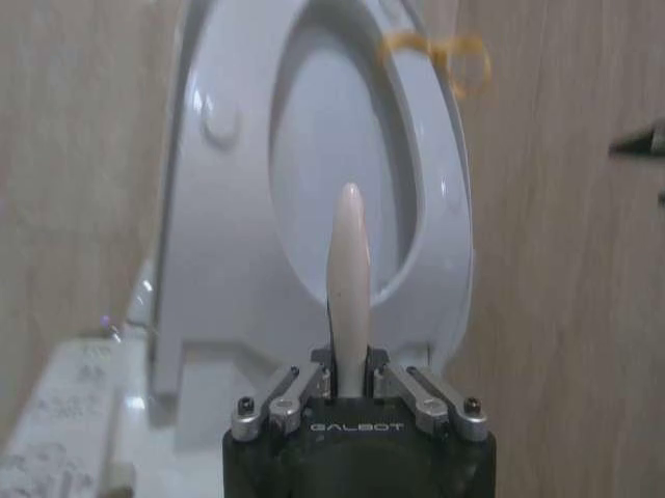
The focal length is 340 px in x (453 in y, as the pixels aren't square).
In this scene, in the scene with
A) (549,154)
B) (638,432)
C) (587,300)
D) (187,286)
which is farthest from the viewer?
(549,154)

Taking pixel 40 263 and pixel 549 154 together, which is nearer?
pixel 40 263

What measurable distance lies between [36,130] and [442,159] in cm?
56.2

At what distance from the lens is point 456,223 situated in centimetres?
43.6

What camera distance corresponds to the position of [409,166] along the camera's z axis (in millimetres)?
442

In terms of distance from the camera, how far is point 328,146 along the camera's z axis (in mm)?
441

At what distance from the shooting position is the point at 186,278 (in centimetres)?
30.3

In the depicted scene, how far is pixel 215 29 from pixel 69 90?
1.046ft

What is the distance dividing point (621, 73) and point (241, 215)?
0.67 meters

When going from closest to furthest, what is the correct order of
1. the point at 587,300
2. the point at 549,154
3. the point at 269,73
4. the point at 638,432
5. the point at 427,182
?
the point at 269,73 → the point at 427,182 → the point at 638,432 → the point at 587,300 → the point at 549,154

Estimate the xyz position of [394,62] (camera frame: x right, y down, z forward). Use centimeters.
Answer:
(8.1, -18.9, 44.4)

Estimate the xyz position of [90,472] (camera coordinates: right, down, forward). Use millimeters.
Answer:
(-170, 116, 240)

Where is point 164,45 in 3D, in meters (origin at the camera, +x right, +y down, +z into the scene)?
(-0.278, -0.261, 0.562)

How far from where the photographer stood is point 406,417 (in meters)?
0.12

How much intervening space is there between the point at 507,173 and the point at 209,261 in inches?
26.57

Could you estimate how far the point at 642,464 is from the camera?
1.620 feet

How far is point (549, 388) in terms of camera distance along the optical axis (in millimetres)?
615

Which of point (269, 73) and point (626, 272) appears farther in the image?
point (626, 272)

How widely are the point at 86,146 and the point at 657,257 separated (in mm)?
870

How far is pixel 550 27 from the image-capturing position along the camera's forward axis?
0.70 metres

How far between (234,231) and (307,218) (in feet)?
0.41

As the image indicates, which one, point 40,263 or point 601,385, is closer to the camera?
point 40,263

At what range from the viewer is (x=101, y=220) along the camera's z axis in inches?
20.31
